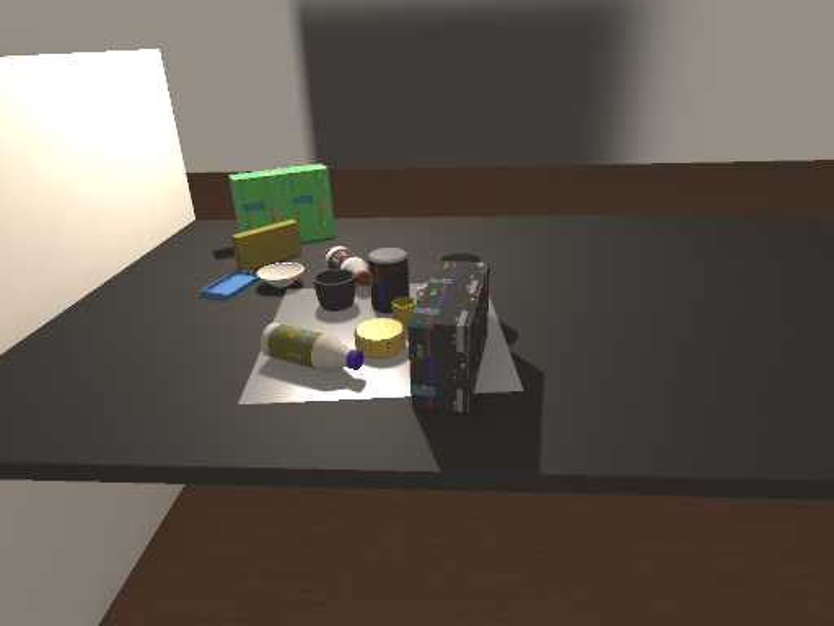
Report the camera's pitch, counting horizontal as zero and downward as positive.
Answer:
roughly 26°
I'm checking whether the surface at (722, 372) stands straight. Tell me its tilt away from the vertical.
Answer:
roughly 90°
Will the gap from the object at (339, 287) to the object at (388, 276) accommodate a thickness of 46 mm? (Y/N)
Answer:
N
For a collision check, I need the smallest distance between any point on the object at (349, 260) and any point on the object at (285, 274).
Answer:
roughly 50 mm
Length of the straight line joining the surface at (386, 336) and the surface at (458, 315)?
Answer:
roughly 195 mm
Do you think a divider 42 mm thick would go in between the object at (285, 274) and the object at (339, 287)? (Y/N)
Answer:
Y
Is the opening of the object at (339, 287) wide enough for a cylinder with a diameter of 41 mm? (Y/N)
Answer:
Y
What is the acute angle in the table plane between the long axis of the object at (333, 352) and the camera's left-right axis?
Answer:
roughly 27°
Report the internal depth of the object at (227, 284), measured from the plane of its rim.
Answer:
roughly 9 mm
